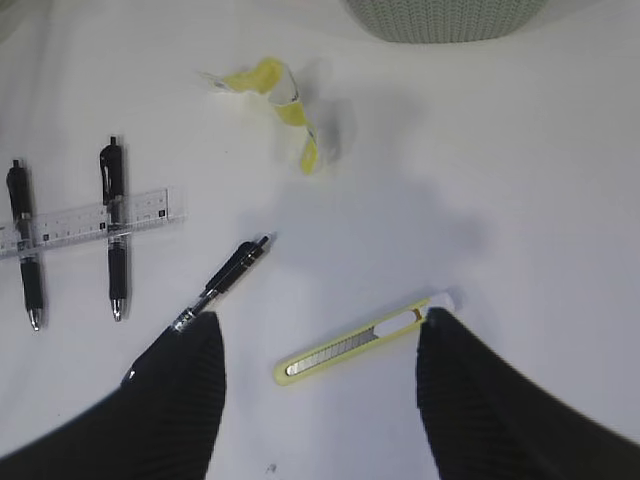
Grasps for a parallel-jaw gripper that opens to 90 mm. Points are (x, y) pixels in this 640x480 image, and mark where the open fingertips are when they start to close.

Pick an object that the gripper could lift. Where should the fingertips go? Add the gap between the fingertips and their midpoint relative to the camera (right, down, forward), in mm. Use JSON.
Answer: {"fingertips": [[350, 313], [373, 366]], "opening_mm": 37, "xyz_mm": [26, 78, 322]}

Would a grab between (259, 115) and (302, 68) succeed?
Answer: Yes

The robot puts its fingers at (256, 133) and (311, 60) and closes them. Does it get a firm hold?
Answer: Yes

